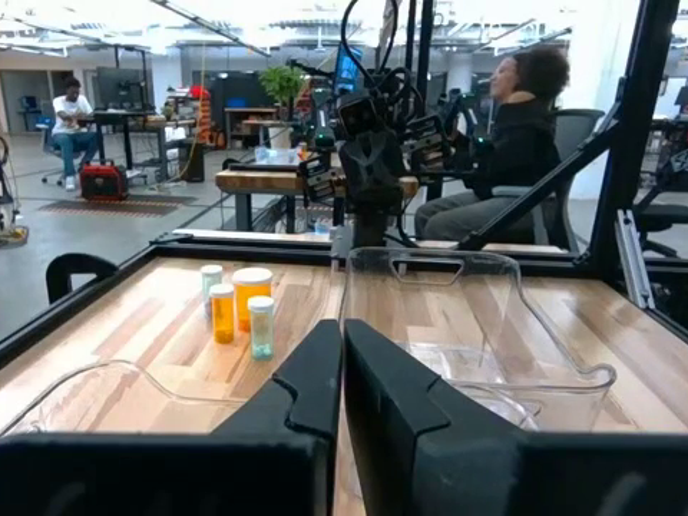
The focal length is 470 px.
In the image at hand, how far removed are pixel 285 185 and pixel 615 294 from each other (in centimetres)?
126.0

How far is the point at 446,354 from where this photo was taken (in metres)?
0.51

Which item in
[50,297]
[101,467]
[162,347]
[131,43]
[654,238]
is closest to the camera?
[101,467]

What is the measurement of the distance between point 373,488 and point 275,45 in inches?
201.51

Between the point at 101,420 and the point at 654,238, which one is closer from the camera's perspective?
the point at 101,420

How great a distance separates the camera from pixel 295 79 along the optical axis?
2.42 meters

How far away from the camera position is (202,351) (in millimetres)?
483

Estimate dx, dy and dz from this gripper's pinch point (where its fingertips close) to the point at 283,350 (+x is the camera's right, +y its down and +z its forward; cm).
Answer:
(-6.7, 8.0, 38.7)

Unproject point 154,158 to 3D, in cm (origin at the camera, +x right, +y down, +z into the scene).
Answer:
(-224.0, -117.3, 529.6)

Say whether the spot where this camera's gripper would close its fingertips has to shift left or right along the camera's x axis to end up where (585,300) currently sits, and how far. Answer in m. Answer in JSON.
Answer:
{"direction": "right", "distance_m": 0.331}

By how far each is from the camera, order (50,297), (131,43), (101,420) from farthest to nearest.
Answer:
(131,43) → (50,297) → (101,420)

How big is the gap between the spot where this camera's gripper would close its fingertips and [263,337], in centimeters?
38.2

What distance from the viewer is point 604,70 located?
4.16m

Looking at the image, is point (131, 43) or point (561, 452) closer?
point (561, 452)

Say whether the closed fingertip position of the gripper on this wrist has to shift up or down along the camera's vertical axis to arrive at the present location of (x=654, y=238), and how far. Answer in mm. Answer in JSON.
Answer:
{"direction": "up", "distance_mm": 166}

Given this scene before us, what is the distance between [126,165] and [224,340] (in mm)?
5247

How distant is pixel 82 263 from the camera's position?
2.036ft

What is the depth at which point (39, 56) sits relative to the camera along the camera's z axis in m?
4.58

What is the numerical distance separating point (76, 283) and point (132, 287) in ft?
0.28

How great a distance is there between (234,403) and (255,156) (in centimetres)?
183.9

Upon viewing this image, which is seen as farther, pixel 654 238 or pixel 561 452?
pixel 654 238

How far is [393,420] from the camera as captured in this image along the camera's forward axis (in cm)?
6.7

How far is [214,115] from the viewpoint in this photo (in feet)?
15.93

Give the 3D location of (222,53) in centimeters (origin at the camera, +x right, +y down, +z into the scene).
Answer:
(-125.5, -210.8, 470.0)

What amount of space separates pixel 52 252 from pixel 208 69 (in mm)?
2540

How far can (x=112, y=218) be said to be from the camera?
4.17 meters

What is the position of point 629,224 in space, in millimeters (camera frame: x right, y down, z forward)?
(413, -49, 705)
